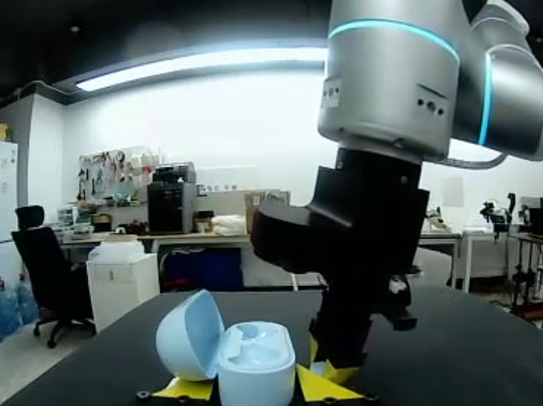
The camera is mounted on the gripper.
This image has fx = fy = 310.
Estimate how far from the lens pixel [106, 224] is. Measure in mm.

3109

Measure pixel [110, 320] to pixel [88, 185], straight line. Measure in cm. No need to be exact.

193

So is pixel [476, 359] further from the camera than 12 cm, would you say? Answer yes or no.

Yes.

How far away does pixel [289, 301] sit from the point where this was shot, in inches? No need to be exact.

23

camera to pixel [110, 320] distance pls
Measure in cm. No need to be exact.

198

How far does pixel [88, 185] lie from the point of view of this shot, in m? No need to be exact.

3.23

